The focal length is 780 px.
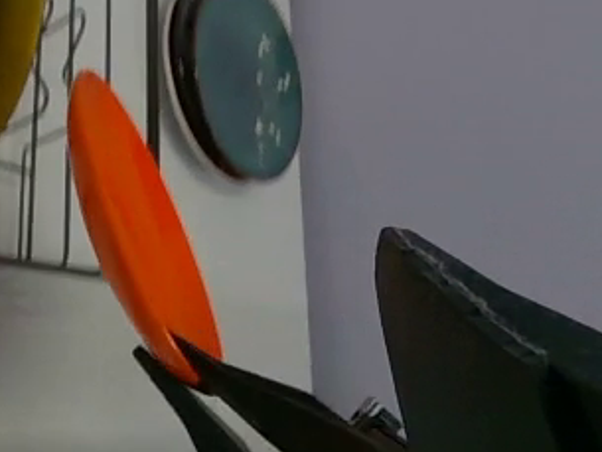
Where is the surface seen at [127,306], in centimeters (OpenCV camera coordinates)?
(-6.5, 3.0, 28.8)

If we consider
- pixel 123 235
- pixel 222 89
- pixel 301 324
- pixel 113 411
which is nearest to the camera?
pixel 123 235

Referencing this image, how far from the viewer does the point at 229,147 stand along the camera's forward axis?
2.454ft

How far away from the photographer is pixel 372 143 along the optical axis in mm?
991

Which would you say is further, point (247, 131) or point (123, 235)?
point (247, 131)

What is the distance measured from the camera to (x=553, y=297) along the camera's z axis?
2.879ft

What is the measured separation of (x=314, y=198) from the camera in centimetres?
101.1

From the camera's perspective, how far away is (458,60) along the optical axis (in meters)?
0.962

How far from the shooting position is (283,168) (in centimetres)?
82.2

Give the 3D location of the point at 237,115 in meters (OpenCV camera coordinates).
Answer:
(-0.064, -0.112, 0.778)

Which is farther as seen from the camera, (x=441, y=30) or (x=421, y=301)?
(x=441, y=30)

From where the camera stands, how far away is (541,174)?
2.956ft

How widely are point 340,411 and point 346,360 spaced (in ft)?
0.194

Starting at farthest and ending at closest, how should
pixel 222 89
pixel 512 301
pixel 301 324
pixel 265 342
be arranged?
1. pixel 301 324
2. pixel 265 342
3. pixel 222 89
4. pixel 512 301

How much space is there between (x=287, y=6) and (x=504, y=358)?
98.1cm

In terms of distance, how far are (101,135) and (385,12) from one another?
0.764 metres

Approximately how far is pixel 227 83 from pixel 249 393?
20.57 inches

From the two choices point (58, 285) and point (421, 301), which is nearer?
point (421, 301)

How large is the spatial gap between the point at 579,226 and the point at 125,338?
1.685ft

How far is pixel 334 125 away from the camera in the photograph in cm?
101.7

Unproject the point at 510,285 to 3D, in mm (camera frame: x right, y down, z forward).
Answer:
(226, 63, 897)

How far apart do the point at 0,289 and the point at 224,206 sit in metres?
0.319

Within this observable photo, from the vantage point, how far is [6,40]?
365 mm
